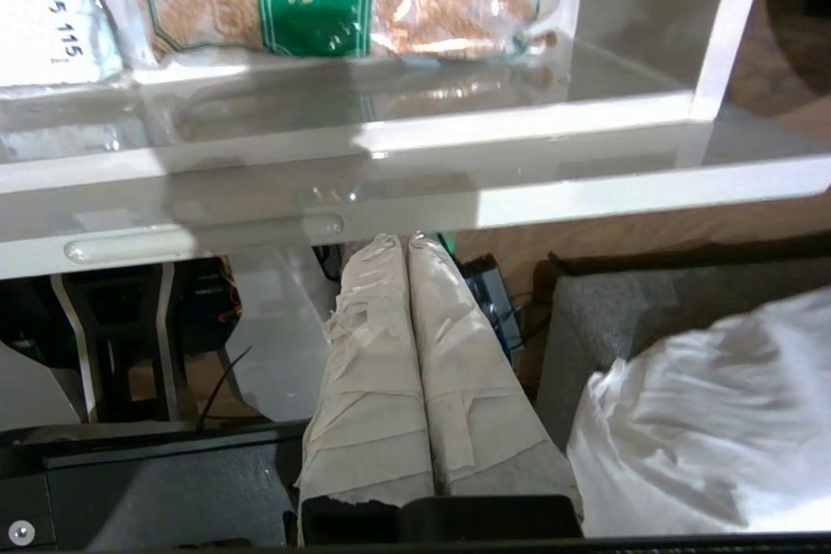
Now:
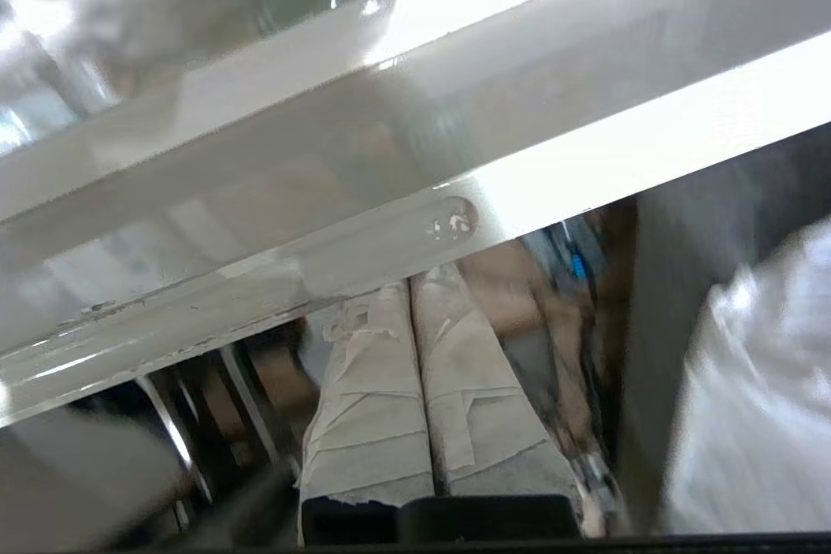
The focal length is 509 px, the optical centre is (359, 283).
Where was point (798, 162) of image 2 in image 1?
[682, 292]
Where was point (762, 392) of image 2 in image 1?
[615, 465]
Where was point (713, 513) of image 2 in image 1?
out of view
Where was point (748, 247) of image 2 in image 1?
[626, 346]
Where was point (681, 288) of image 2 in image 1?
[573, 375]
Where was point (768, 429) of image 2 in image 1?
[618, 504]
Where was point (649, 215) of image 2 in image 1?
[560, 309]
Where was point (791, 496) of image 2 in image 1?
out of view
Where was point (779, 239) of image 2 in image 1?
[650, 342]
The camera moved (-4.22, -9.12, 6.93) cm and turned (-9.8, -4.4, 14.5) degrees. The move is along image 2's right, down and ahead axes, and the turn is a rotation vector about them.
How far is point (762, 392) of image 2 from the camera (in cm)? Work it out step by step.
Same point in image 1: (615, 465)
Lens distortion: small
With the camera's turn undone = (615, 465) rotated by (9.8, 4.4, -14.5) degrees = (683, 304)
Parallax in y = 304 - 392 = -88 px
Pixels from centre = 304 - 283 = 21 px
Depth = (focal length * move down - pixels from centre * move ahead) / parallax = (509 * (-9.12) - 21 * 6.93) / (-88) = (-4642.08 - 145.53) / (-88) = -4787.61 / (-88) = 54.4 cm
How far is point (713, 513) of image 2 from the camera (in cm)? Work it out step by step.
Same point in image 1: out of view, so can't triangulate
Depth by eye ≈ 85.6 cm
